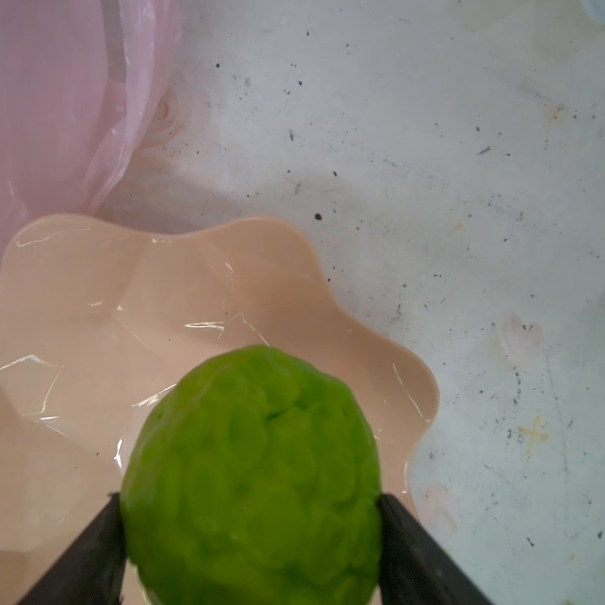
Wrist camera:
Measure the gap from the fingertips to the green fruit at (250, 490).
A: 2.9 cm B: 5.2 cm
A
